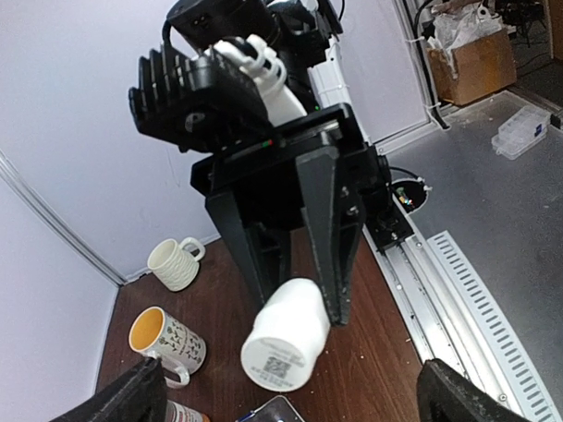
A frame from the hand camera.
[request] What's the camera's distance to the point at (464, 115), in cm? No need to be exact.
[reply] ~65 cm.
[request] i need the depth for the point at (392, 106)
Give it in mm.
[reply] ~678 mm.
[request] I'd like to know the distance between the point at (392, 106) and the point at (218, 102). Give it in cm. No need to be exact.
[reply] ~68 cm.
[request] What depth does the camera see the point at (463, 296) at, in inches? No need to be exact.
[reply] ~15 in.
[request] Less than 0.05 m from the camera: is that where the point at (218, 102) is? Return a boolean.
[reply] False
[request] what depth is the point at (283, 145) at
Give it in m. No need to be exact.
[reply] ~0.15 m.
